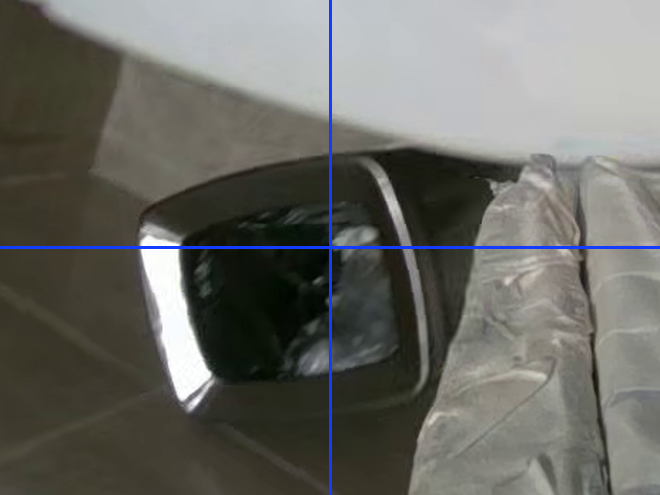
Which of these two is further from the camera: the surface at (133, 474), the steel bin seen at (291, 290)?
The steel bin seen at (291, 290).

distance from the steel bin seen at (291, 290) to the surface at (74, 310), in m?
0.191 meters or so.

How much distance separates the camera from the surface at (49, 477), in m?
Looks like 0.609 meters.

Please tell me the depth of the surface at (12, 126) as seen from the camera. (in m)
Maybe 0.965 meters.

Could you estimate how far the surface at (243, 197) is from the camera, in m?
About 0.652 meters from the camera.

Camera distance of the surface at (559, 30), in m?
Maybe 0.365 meters.

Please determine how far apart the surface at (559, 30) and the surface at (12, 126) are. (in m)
Best guess: 0.722 meters.

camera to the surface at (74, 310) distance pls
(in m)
0.811 meters.

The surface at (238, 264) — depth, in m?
Roughly 0.723 meters.

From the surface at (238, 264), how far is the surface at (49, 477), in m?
Estimated: 0.203 meters.

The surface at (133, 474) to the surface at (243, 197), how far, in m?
~0.197 meters

